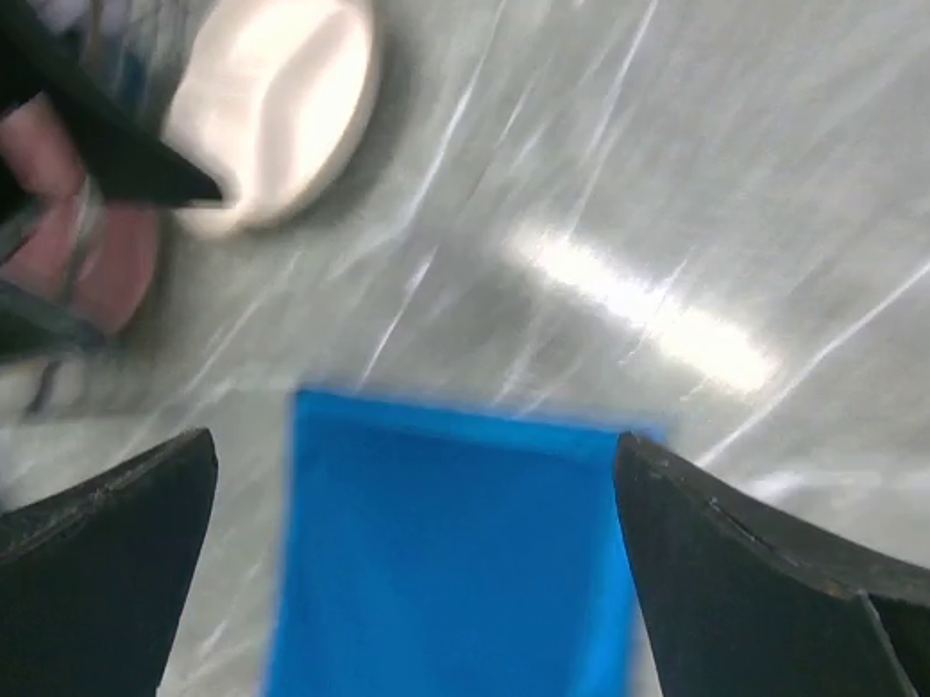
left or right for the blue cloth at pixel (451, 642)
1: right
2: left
1: right

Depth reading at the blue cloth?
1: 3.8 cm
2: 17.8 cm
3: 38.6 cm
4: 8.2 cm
3: 38.6 cm

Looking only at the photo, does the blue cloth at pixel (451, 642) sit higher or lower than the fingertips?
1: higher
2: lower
2: lower

